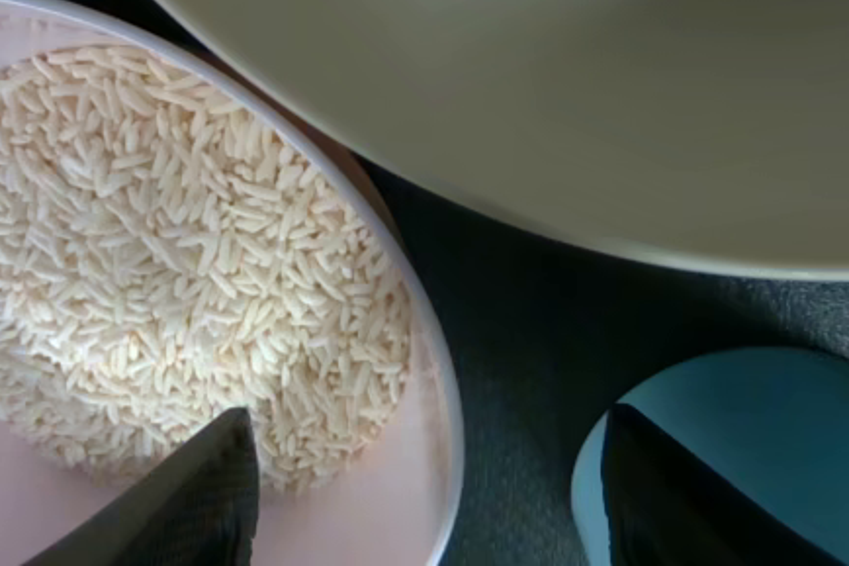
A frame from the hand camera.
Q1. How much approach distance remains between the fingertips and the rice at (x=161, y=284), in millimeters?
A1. 25

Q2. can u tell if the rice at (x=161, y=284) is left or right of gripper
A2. left

